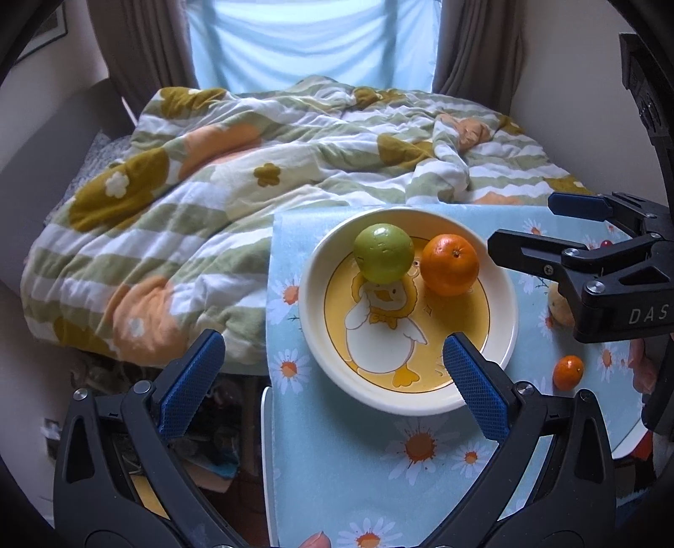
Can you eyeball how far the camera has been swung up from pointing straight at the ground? 32 deg
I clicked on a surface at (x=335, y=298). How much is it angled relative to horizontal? 8 deg
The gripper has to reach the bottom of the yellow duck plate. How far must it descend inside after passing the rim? 2.9 centimeters
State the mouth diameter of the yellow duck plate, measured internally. 18.6 centimeters
